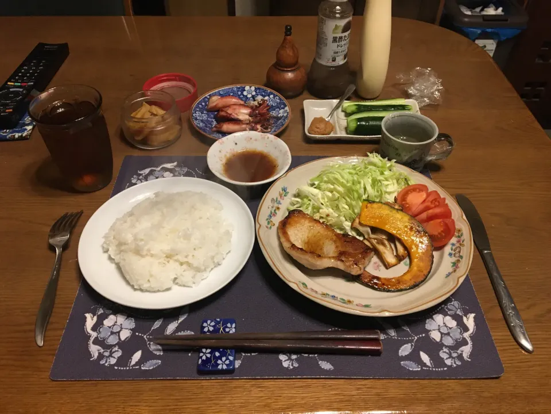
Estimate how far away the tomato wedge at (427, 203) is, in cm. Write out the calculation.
Endpoints: (410, 214), (444, 198)
Real size ~ 4.9 cm
Size in pixels = sqrt((444 - 410)**2 + (214 - 198)**2) = 38 px
Focal length ~ 410 px
Depth = focal length * real size / size in pixels = 410 * 4.9 / 38 = 52.9 cm
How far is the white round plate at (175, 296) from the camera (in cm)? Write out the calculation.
Endpoints: (78, 242), (254, 242)
Real size ~ 20.4 cm
Size in pixels = 254 - 78 = 176 px
Depth = focal length * real size / size in pixels = 410 * 20.4 / 176 = 47.5 cm
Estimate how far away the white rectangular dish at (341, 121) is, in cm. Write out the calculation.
Endpoints: (303, 112), (419, 112)
Real size ~ 19.5 cm
Size in pixels = 419 - 303 = 116 px
Depth = focal length * real size / size in pixels = 410 * 19.5 / 116 = 68.9 cm
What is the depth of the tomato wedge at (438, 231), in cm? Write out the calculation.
Endpoints: (429, 236), (455, 223)
Real size ~ 3.4 cm
Size in pixels = sqrt((455 - 429)**2 + (236 - 223)**2) = 29 px
Depth = focal length * real size / size in pixels = 410 * 3.4 / 29 = 48.1 cm
